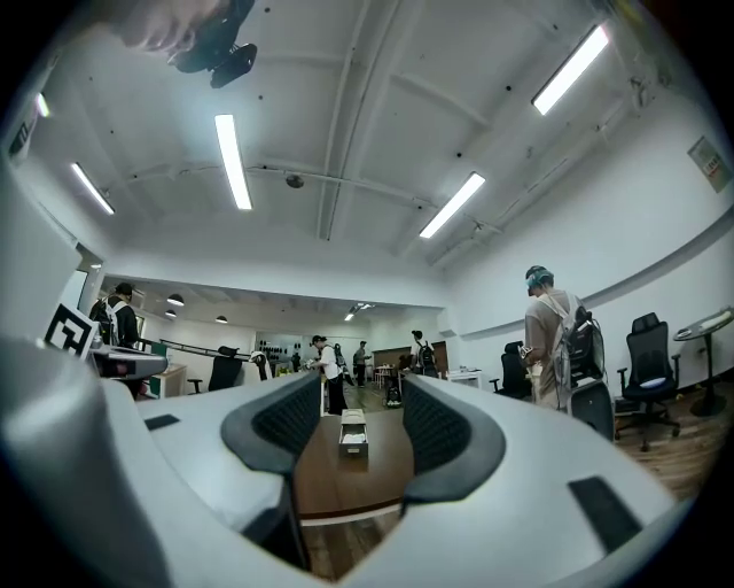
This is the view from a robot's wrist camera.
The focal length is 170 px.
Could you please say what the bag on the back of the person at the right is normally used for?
Carrying personal belongings
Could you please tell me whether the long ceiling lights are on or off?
The long ceiling lights are switched on.
Need depth of the spot at x=364, y=257 from the camera. Answer in a sentence.
The distance from the camera to the spot at x=364, y=257 is 12 ft.
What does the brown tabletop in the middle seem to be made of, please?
Wood, or a wood-look material
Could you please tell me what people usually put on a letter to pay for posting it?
A postage stamp
